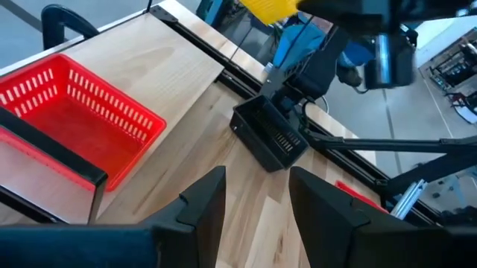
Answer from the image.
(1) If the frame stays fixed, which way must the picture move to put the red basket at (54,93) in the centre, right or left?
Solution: right
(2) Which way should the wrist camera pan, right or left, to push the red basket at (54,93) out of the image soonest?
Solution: right
